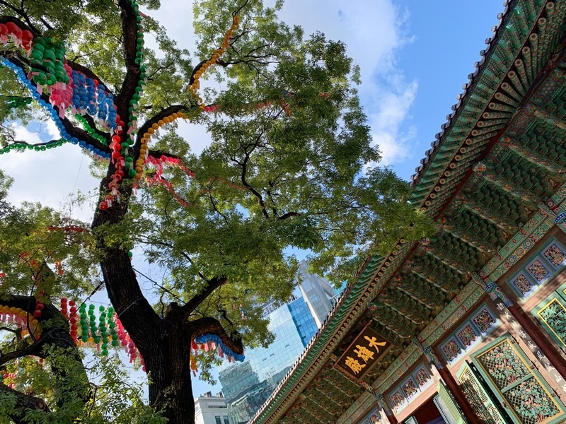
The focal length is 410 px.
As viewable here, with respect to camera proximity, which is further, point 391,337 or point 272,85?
point 391,337

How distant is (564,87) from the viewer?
5691 millimetres

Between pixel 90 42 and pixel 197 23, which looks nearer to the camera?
pixel 90 42

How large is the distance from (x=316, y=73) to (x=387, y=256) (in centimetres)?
350

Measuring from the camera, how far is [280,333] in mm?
55750

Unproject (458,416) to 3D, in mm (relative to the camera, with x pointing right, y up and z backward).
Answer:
(3152, -3672, -7391)

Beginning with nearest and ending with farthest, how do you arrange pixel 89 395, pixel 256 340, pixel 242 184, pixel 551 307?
1. pixel 89 395
2. pixel 551 307
3. pixel 242 184
4. pixel 256 340

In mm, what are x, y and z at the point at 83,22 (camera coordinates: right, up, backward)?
(-2989, 2840, -6164)

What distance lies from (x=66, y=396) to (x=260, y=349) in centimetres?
5704

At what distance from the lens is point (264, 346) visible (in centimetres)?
960

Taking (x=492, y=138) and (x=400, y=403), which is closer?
(x=492, y=138)

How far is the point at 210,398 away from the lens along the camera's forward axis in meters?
48.9

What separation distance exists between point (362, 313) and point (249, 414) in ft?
142

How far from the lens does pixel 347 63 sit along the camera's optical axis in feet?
26.4

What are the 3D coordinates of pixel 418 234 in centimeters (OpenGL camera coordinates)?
(208, -34, -632)

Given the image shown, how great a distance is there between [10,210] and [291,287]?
4756mm

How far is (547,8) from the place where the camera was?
4887 mm

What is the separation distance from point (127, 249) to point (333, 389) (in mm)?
7005

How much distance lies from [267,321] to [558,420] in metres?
5.87

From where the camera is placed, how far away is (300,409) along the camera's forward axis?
10781mm

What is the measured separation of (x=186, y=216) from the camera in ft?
22.4

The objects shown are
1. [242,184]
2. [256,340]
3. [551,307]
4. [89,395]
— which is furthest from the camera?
[256,340]

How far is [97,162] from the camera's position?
10.6 m
